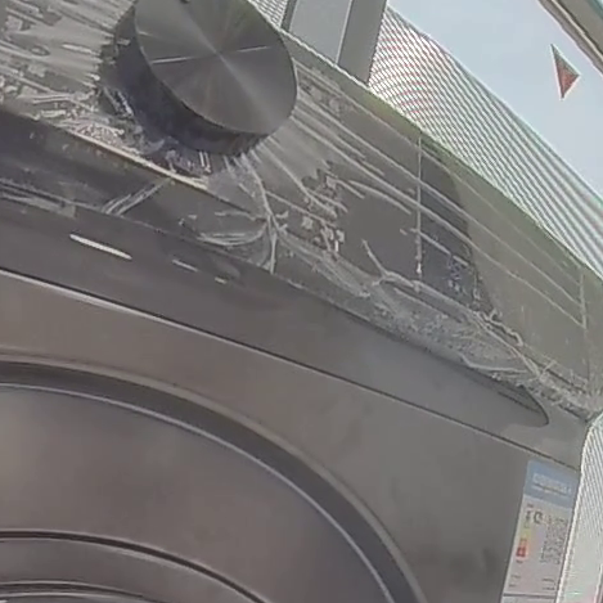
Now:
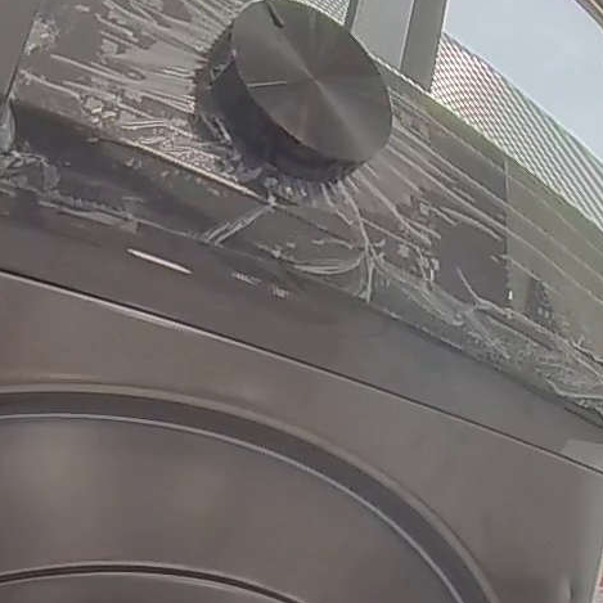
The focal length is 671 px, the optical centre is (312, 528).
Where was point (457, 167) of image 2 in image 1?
[366, 141]
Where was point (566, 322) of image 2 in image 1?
[477, 295]
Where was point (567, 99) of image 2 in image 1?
[514, 82]
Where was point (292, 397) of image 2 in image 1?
[195, 366]
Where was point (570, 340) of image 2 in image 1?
[480, 313]
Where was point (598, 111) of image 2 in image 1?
[543, 94]
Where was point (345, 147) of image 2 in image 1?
[249, 120]
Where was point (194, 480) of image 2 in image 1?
[98, 447]
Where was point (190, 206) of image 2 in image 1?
[91, 178]
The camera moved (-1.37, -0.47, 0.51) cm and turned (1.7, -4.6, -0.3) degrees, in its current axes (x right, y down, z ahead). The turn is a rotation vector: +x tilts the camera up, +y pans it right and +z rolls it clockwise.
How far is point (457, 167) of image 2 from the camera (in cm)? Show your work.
Same point in image 1: (366, 141)
Lens distortion: too large to triangulate
Estimated depth ≈ 23.5 cm
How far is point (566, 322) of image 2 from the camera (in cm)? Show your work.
Same point in image 1: (477, 295)
Lens distortion: too large to triangulate
Estimated depth ≈ 27.4 cm
